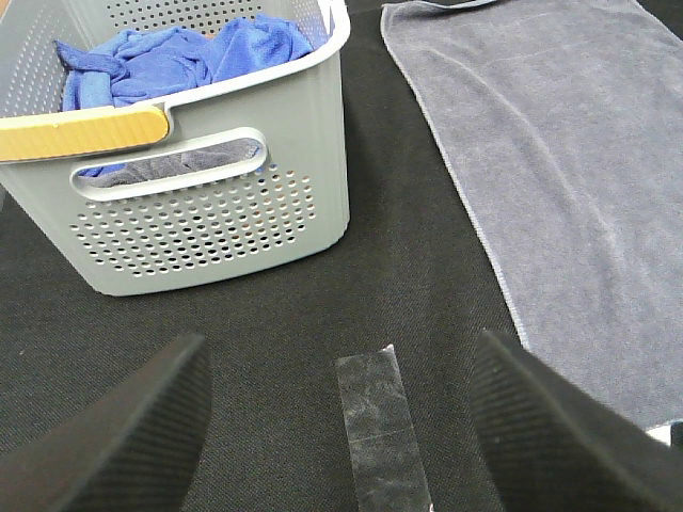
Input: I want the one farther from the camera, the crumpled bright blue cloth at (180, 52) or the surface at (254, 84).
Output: The crumpled bright blue cloth at (180, 52).
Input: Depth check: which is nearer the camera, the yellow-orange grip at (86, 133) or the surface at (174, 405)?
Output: The surface at (174, 405).
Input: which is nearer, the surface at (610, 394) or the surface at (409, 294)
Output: The surface at (610, 394).
